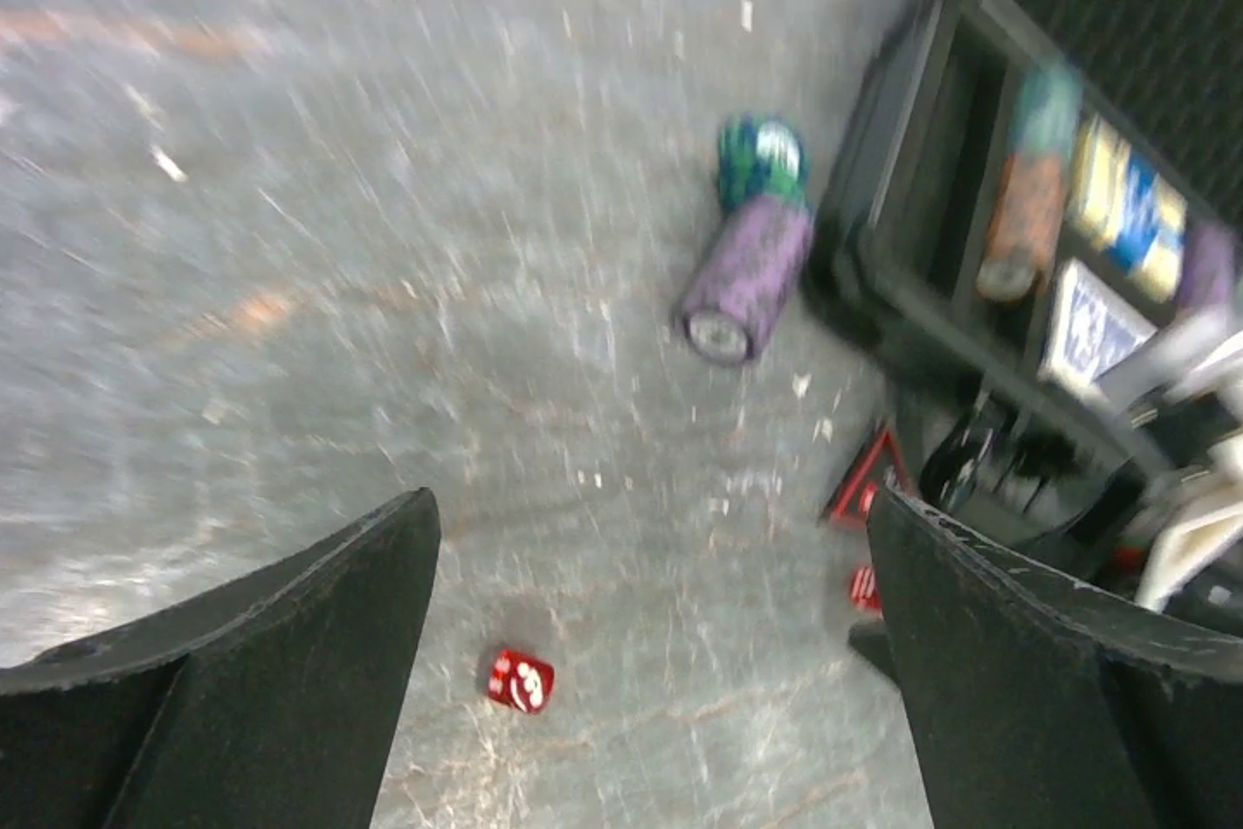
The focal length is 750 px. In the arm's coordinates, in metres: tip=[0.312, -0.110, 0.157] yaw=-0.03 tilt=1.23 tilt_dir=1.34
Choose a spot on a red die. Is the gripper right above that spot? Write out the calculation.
Red die: pixel (520, 681)
Going straight down, the gripper lands at: (468, 570)
Gap right in the image: about 0.016 m
Gap up in the image: about -0.038 m
Image right, in the arm's axes = (cos(yaw), sin(yaw)) = (cos(-0.03), sin(-0.03)) = (1.000, -0.030)
Image up, in the arm's axes = (-sin(yaw), cos(yaw)) = (0.030, 1.000)
Move = gap right * image right + gap up * image up = 0.016 * (1.000, -0.030) + (-0.038) * (0.030, 1.000) = (0.015, -0.038) m
Goal = tip + move = (0.312, -0.110) + (0.015, -0.038) = (0.327, -0.148) m
Distance to move = sqrt(0.015^2 + (-0.038)^2) = 0.041 m
Lined up (within 0.02 m)? 0.041 >= 0.02, so no
